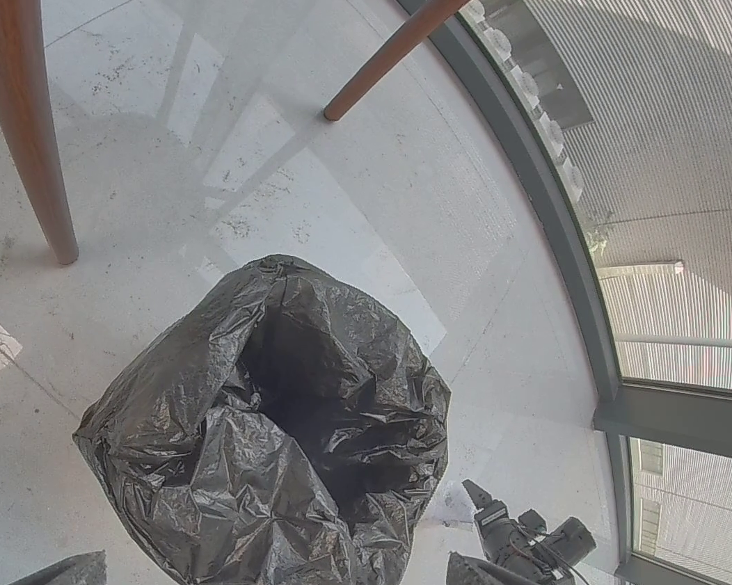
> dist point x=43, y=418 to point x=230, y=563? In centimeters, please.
Roughly 31 cm.
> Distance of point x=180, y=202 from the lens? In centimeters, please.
Roughly 40 cm.
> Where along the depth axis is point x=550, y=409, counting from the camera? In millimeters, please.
Roughly 893 mm.
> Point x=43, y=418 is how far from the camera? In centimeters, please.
Roughly 27 cm.
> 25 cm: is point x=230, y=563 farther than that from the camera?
No.
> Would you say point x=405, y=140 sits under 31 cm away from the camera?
No.
